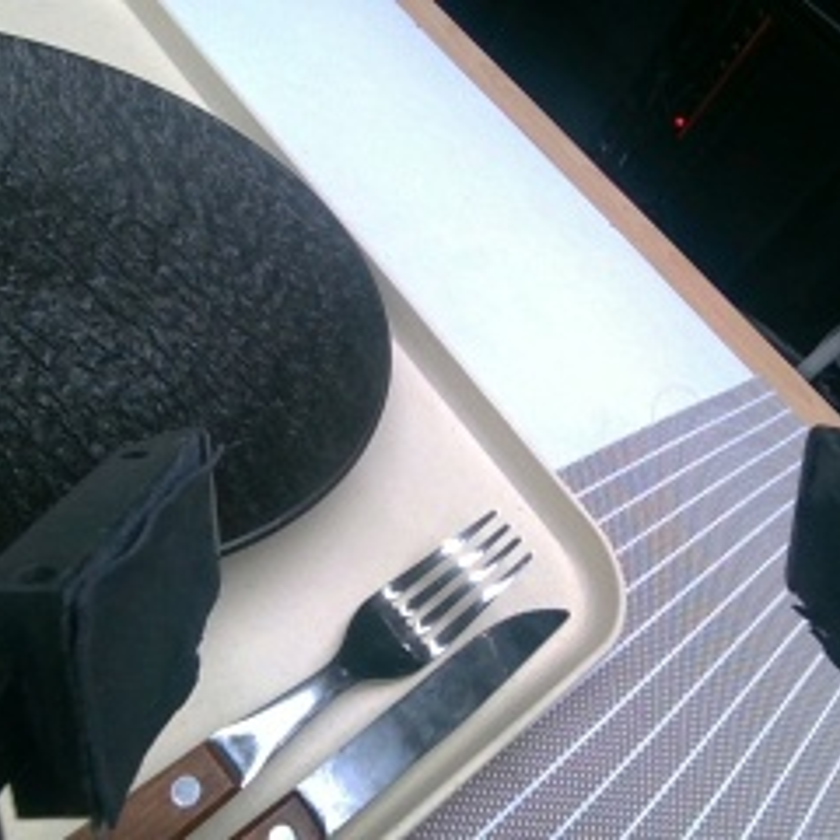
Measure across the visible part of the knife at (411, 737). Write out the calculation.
Physical span ≈ 1.4 cm
Edge pixels: (390, 711), (425, 754)
Apparent span = √((425 - 390)² + (754 - 711)²) = 55 px
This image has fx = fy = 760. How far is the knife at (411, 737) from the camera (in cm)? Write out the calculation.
Distance = focal length · physical span / apparent span = 760 · 1.4 / 55 = 19.3 cm
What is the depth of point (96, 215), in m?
0.242
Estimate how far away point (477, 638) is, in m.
0.219
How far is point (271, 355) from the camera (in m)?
0.235
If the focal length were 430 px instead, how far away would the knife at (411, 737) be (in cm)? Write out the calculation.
Distance = focal length · physical span / apparent span = 430 · 1.4 / 55 = 10.9 cm
